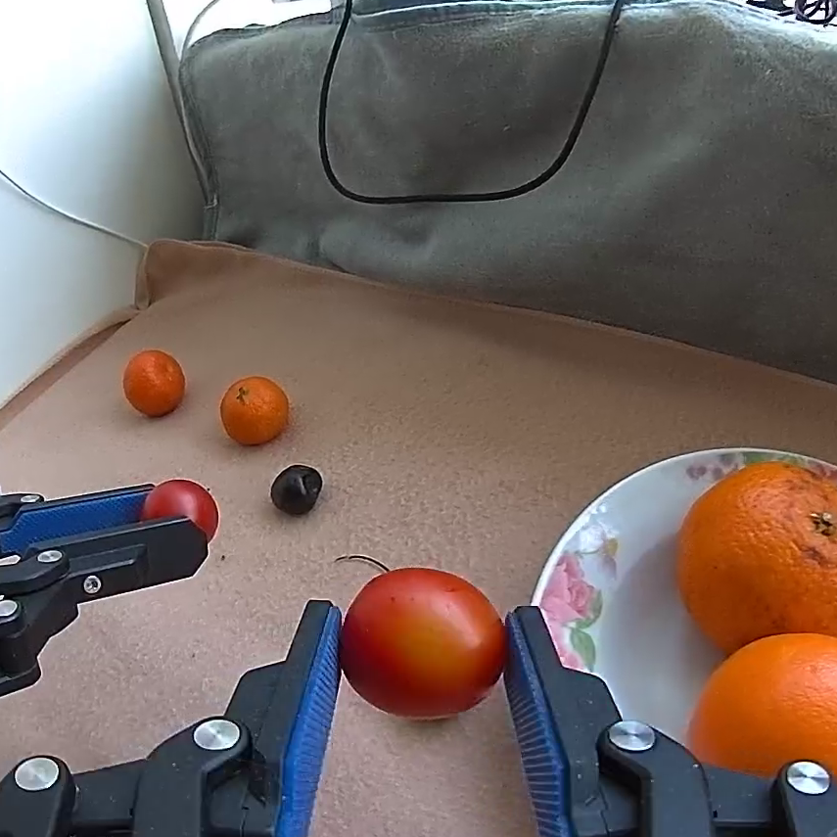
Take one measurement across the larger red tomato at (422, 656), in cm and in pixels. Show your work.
Actual size ≈ 3.0 cm
Edges: (422, 569), (422, 718)
Size in pixels = 718 − 569 = 149 px
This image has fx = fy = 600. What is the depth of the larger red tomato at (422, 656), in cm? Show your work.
Distance = focal length × actual size / size in pixels = 600 × 3.0 / 149 = 12.1 cm
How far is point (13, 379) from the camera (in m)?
0.390
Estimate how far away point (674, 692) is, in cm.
18.6
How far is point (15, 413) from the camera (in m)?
0.386
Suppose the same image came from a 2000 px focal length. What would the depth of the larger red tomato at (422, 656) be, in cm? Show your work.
Distance = focal length × actual size / size in pixels = 2000 × 3.0 / 149 = 40.3 cm
